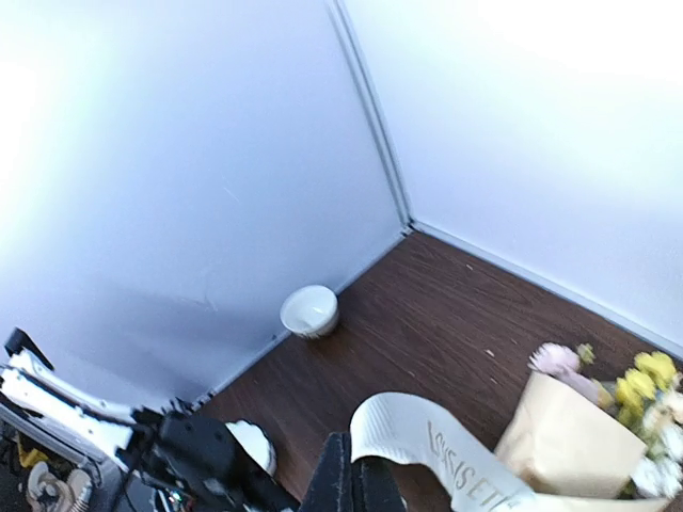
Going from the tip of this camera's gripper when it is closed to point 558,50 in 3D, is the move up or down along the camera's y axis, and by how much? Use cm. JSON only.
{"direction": "up", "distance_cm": 32.5}

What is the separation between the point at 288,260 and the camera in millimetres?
781

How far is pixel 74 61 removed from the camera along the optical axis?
1.299ft

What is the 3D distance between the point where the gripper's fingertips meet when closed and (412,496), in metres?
0.48

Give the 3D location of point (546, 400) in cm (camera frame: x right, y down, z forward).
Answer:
(24.3, 17.8, 36.9)

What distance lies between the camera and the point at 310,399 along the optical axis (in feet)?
2.08

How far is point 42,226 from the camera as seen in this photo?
0.46 meters

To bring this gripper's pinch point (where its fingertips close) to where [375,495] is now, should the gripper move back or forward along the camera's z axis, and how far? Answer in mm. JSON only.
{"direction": "back", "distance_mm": 31}

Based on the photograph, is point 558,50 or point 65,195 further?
point 65,195

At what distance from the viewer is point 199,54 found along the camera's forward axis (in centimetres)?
51.3

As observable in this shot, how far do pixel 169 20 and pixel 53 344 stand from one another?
621 mm

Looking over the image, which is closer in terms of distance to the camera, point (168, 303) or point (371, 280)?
point (168, 303)

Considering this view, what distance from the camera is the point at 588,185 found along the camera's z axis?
1.514 ft

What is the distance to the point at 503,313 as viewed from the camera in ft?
2.06

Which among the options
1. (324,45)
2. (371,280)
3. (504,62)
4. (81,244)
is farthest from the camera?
(371,280)

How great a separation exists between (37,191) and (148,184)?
20.2 cm

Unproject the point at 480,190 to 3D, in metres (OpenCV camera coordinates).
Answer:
(0.263, -0.125, 0.672)

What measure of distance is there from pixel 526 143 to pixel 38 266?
850 mm

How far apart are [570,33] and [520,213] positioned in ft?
1.14

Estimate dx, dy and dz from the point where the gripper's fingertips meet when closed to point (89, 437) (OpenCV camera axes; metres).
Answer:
(-0.262, 0.131, 0.176)

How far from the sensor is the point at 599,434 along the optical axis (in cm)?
31.5

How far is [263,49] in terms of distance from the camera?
0.57 m

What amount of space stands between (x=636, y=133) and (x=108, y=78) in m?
0.77

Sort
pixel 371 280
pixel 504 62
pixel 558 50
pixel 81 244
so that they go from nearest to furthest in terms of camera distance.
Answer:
pixel 558 50 < pixel 504 62 < pixel 81 244 < pixel 371 280

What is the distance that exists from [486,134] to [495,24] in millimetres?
202

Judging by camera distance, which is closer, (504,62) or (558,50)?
(558,50)

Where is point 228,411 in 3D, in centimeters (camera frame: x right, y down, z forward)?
(-24.1, 32.1, 66.6)
